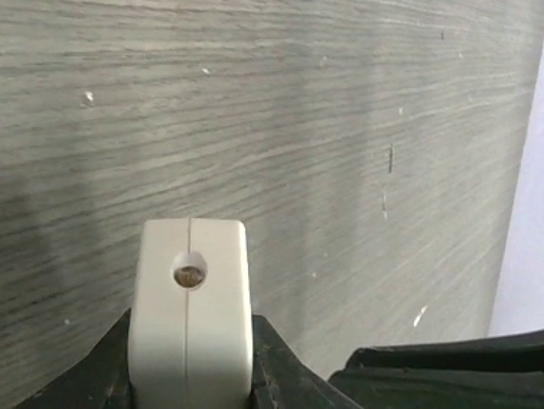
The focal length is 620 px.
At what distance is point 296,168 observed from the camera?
23.4 cm

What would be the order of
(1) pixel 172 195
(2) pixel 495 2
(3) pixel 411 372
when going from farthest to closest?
1. (2) pixel 495 2
2. (3) pixel 411 372
3. (1) pixel 172 195

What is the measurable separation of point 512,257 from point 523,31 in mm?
255

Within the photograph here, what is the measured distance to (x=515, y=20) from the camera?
50.6cm

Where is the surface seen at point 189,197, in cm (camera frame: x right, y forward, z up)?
(-2.4, 17.8, 0.2)

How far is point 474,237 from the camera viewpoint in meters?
0.531

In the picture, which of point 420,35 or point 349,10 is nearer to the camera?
point 349,10

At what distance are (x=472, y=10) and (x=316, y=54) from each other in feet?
0.668

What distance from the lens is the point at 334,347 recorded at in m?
0.300

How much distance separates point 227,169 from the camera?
19.3 centimetres

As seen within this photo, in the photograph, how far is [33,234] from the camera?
13.1 centimetres

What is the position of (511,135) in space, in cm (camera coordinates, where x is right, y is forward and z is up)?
(21.0, 58.2, 6.0)

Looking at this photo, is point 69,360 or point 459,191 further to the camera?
point 459,191

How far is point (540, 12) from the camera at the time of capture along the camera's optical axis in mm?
590

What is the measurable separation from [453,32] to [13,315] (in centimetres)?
31.6

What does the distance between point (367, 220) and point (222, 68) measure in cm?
14.7

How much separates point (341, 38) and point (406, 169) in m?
0.117

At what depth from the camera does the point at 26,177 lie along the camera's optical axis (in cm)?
12.7

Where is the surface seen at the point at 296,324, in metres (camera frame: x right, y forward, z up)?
(0.010, 0.258, -0.050)

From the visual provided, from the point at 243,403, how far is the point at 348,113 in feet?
0.594

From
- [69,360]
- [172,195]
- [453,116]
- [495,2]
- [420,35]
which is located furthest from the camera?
[495,2]

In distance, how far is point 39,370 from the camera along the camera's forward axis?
13.8cm

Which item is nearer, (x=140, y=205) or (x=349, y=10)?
(x=140, y=205)
